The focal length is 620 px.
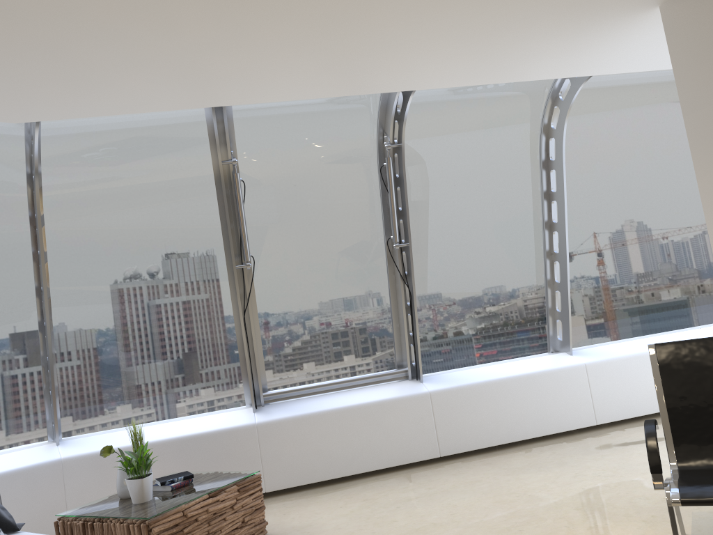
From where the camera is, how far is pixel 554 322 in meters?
6.23

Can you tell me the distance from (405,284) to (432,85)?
78.5 inches

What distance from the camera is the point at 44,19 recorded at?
2856 mm

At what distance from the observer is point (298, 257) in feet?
18.4

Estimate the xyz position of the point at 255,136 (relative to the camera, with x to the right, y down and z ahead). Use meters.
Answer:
(-0.85, -1.11, 5.23)

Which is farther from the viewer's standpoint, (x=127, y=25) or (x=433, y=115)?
(x=433, y=115)

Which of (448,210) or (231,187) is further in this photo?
(448,210)

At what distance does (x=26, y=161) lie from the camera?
487cm

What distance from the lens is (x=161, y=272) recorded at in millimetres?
5361

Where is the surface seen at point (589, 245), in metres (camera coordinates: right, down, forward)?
(2.34, -0.22, 6.21)

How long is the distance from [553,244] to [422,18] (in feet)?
10.7

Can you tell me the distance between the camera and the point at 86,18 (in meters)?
2.90

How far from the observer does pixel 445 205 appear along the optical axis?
5.82m

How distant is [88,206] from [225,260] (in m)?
1.21

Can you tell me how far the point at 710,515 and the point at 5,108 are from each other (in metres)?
4.62

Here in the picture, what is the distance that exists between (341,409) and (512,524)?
202cm

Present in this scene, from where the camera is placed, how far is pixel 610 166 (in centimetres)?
613

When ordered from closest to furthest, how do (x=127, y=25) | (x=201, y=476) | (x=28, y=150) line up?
(x=127, y=25)
(x=201, y=476)
(x=28, y=150)

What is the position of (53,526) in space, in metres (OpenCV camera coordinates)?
(-2.35, 2.00, 4.78)

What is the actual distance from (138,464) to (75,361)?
6.04 feet

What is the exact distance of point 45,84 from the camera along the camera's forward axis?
3.48m

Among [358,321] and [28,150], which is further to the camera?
[358,321]

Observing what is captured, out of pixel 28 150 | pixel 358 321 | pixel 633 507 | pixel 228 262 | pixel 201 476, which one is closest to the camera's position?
pixel 633 507
